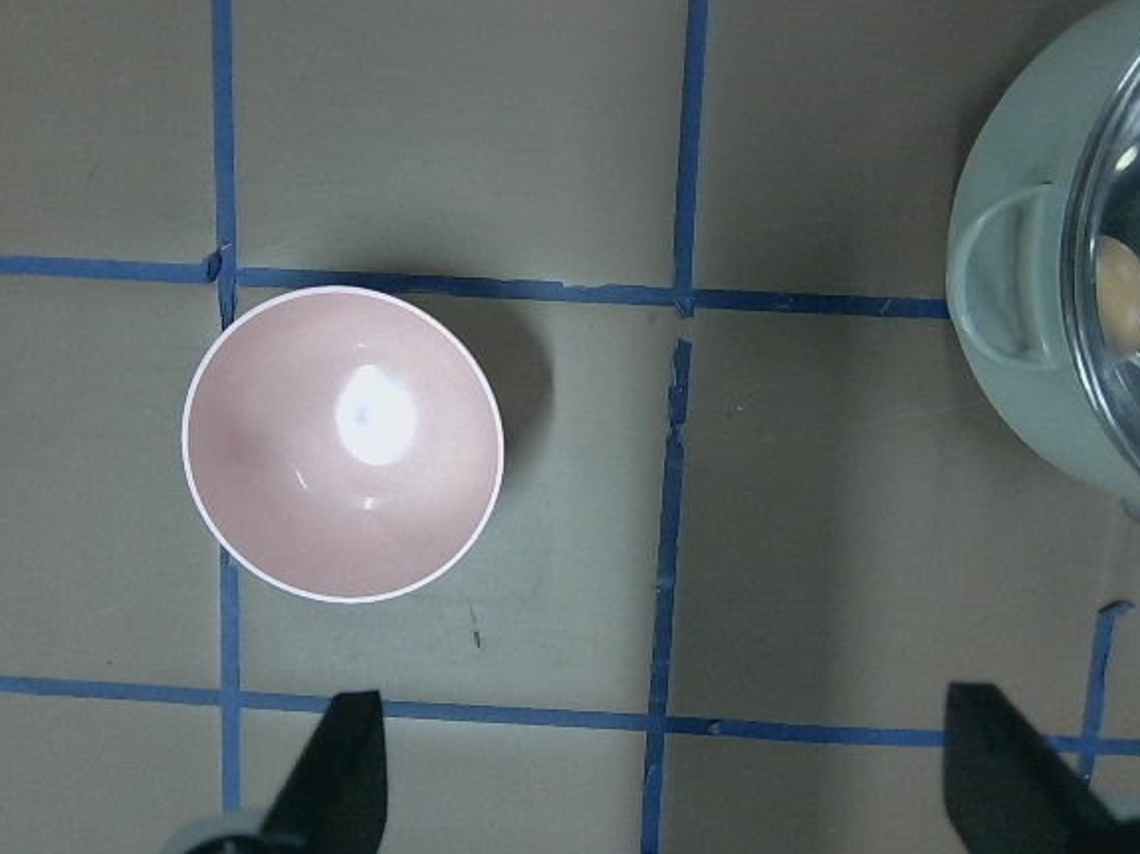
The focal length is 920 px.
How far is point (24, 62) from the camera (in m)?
0.469
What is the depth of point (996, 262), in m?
0.365
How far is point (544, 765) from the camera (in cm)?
51.9
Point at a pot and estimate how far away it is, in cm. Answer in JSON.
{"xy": [1081, 244], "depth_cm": 33.9}
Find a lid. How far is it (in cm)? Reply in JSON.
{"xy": [1139, 268], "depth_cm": 39.9}
